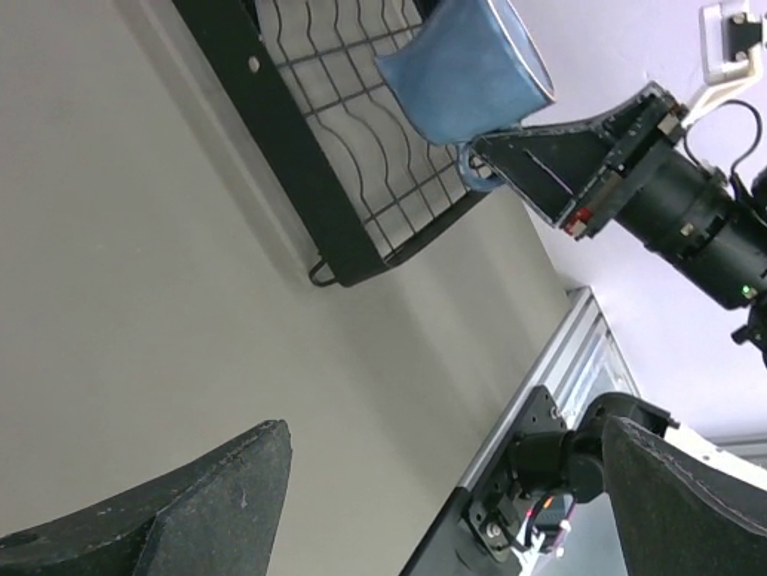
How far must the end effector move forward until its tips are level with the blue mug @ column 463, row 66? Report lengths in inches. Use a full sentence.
The gripper's remaining advance to be level with the blue mug @ column 463, row 66 is 10.9 in.
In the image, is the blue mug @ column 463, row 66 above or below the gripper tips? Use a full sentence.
In the image, the blue mug @ column 463, row 66 is above the gripper tips.
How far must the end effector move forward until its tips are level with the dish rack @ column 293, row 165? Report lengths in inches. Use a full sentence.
The gripper's remaining advance to be level with the dish rack @ column 293, row 165 is 10.6 in.
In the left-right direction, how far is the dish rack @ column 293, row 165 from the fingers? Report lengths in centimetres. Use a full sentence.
With respect to the gripper tips, the lateral displacement of the dish rack @ column 293, row 165 is 10.4 cm left.
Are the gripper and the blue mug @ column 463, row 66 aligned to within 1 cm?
No.
